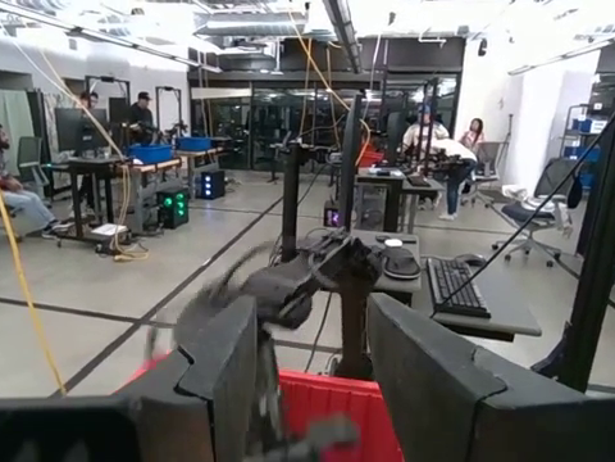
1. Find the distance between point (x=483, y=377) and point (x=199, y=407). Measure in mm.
43 mm
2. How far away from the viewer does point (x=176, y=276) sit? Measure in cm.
387.7 cm
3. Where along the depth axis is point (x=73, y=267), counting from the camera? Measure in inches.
155.5 in
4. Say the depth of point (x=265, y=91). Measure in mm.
6428 mm
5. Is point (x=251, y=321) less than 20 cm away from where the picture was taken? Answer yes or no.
yes
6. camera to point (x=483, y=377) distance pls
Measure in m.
0.065 m
